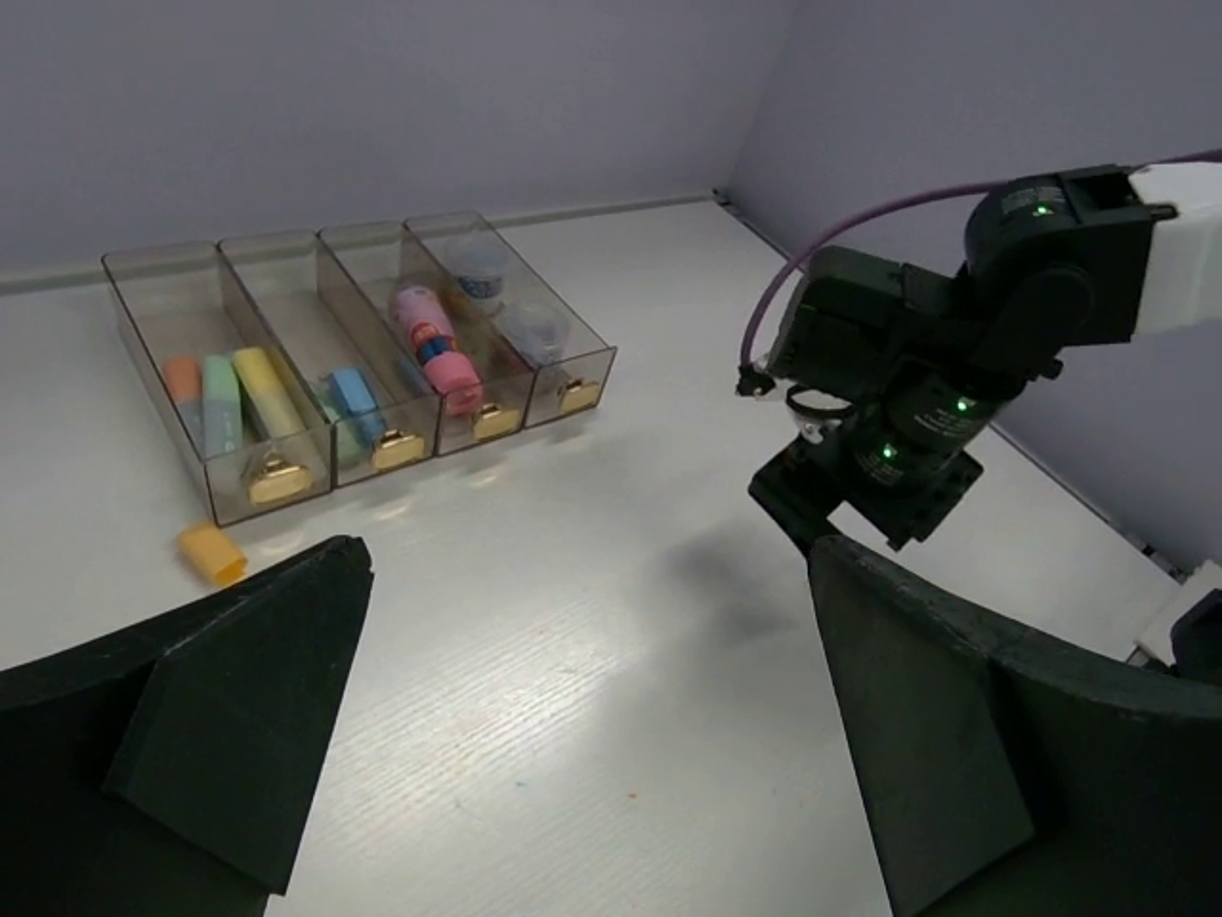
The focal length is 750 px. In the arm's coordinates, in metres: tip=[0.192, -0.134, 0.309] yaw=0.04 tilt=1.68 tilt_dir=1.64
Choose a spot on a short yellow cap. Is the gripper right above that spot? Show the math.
Short yellow cap: pixel (205, 545)
Spot straight below the gripper: below the image
Gap right in the image ≈ -0.172 m
Gap up in the image ≈ 0.187 m
Image right, in the arm's axes = (cos(yaw), sin(yaw)) = (cos(0.04), sin(0.04)) = (0.999, 0.040)
Image up, in the arm's axes = (-sin(yaw), cos(yaw)) = (-0.040, 0.999)
Move = gap right × image right + gap up × image up = -0.172 × (0.999, 0.040) + 0.187 × (-0.040, 0.999) = (-0.179, 0.180) m
Target = tip + move = (0.192, -0.134) + (-0.179, 0.180) = (0.013, 0.046) m
Length of the move = √((-0.179)² + 0.180²) = 0.254 m
Lined up (within 0.02 m)? 0.254 ≥ 0.02, so no
